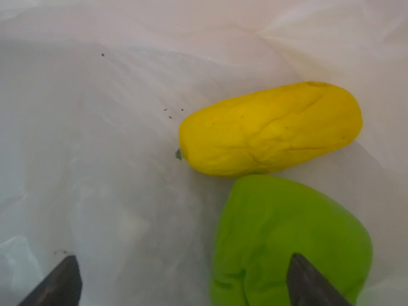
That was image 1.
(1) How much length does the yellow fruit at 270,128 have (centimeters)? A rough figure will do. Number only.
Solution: 12
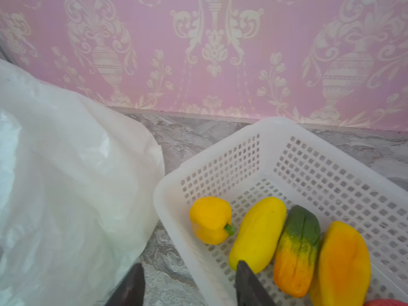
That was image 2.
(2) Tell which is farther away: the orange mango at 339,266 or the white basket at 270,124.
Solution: white basket
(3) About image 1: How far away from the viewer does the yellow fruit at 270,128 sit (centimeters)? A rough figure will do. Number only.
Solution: 16
